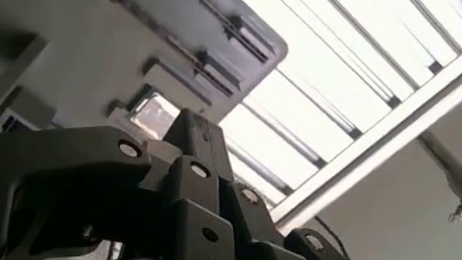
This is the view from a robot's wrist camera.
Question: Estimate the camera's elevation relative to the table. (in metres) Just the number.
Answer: 0.350

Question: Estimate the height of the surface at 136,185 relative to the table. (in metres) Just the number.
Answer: 0.260

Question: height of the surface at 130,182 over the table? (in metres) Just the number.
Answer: 0.261

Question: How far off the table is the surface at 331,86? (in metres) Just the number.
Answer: 0.000

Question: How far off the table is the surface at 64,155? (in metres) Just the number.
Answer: 0.267

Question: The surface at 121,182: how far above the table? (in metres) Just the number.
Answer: 0.262

